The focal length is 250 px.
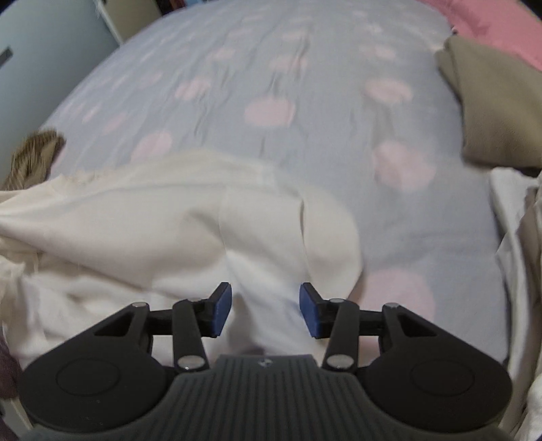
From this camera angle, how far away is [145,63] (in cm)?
57.5

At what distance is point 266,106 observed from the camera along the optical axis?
1.049 ft

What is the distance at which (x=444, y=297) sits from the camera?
16.8 centimetres

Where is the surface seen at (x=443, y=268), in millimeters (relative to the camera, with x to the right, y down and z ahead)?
(150, 32, 179)

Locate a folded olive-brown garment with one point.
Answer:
(498,101)

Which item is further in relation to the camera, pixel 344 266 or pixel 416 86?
pixel 416 86

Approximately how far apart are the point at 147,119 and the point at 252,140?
0.732 feet

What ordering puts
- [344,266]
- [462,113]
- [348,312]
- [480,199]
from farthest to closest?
[462,113], [480,199], [344,266], [348,312]

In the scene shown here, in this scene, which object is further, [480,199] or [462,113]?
[462,113]

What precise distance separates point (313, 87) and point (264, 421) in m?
0.380

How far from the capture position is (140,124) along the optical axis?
0.376 metres

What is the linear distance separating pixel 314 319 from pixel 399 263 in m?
0.132

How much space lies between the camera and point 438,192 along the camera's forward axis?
0.691 ft

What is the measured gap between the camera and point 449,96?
273mm

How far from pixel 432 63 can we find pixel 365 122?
0.870 ft

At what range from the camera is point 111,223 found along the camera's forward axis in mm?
179

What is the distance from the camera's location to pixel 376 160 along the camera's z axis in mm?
242

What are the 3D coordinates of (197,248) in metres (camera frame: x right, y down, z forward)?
(-0.049, 0.012, 0.175)
